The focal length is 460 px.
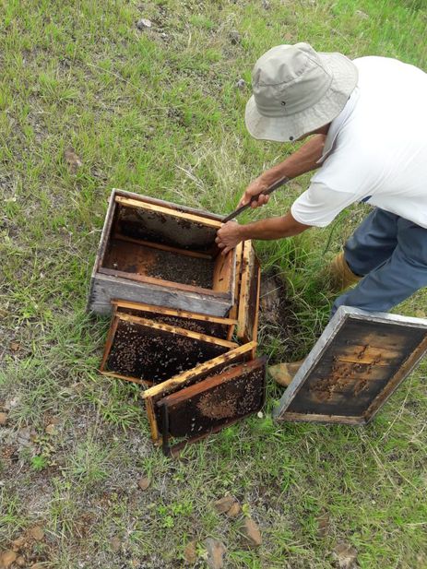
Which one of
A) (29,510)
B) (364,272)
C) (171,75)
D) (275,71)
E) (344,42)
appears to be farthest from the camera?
(344,42)

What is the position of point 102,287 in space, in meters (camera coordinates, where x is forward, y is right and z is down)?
(2.74, -0.67, 0.02)

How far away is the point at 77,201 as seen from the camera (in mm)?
3529

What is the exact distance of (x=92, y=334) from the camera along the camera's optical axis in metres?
3.06

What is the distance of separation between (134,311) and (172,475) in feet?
3.36

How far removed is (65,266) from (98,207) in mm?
580

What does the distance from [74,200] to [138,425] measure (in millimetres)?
1747

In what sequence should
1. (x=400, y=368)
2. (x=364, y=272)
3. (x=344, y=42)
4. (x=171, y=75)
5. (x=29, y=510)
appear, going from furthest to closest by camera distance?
(x=344, y=42)
(x=171, y=75)
(x=364, y=272)
(x=400, y=368)
(x=29, y=510)

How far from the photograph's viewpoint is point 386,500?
119 inches

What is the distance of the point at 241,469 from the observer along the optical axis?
2873 millimetres

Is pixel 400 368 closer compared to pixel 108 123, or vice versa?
pixel 400 368

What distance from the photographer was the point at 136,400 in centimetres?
291

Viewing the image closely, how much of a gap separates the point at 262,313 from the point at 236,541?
155 cm

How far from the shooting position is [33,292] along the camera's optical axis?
3.13 meters

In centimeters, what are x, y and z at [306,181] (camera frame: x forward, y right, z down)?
(441, 90, -100)

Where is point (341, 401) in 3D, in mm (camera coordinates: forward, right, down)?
(3049, 858, 784)

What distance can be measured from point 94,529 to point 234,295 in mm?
1576

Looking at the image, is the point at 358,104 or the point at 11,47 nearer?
the point at 358,104

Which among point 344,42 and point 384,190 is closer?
point 384,190

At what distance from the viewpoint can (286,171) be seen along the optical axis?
3109 mm

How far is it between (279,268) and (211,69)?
252 cm

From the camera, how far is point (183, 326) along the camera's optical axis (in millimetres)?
2912

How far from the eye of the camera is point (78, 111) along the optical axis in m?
3.98
